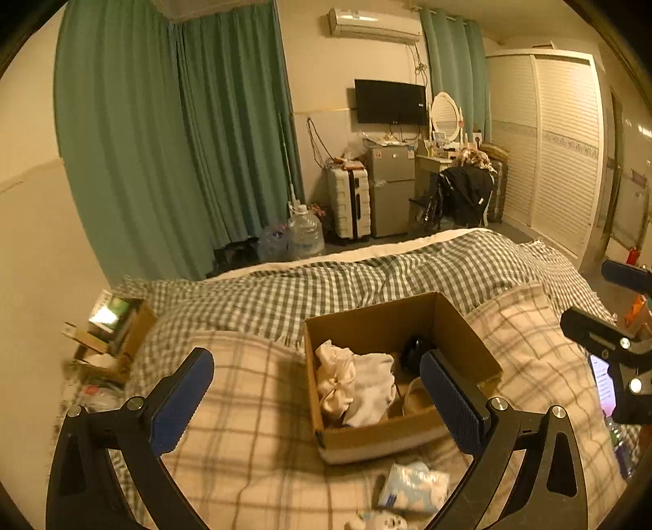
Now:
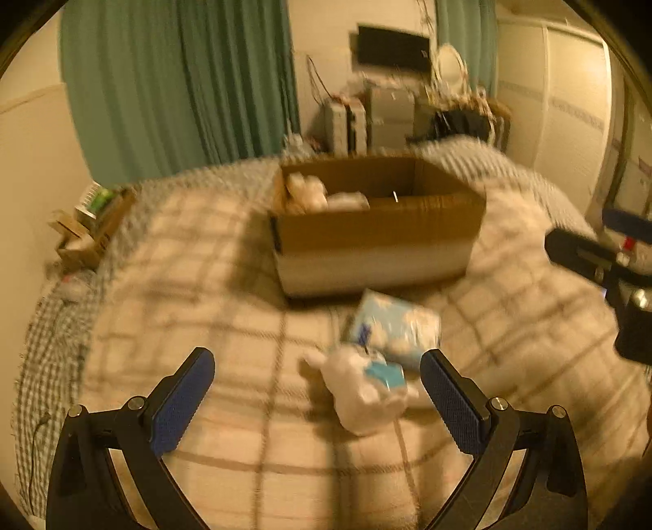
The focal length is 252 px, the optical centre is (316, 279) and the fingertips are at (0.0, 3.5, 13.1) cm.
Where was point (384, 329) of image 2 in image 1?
[406, 496]
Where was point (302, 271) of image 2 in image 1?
[341, 455]
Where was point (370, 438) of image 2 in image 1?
out of view
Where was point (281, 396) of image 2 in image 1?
out of view
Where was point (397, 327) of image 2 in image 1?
[416, 493]
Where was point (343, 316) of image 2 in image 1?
[373, 477]
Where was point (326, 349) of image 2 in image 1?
[363, 516]
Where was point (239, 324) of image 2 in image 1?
[296, 505]
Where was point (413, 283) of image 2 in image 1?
[432, 439]
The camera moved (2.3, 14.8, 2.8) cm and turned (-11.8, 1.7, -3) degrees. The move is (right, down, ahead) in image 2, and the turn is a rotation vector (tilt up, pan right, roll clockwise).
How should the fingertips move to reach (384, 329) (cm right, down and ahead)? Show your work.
In image 1: (406, 496)
Lens distortion: too large to triangulate
Depth by eye ≈ 19.0 cm
Right of the camera ≈ 5.4 cm
Down from the camera ≈ 3.9 cm
Offset = (right, down, depth) - fingertips = (5.4, 3.9, 19.0) - (0.0, 3.5, 13.1) = (5.4, 0.4, 5.9) cm
Between the fingers? no
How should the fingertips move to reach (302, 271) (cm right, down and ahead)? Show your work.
In image 1: (341, 455)
Lens distortion: too large to triangulate
Depth by eye ≈ 22.6 cm
Right of the camera = (x - centre x) * depth / focal length = (302 - 316) * 22.6 / 252 = -1.3 cm
Down from the camera = (y - centre y) * depth / focal length = (271 - 279) * 22.6 / 252 = -0.7 cm
Offset = (right, down, depth) - fingertips = (-1.3, -0.7, 22.6) - (0.0, 3.5, 13.1) = (-1.3, -4.2, 9.5) cm
Between the fingers? no
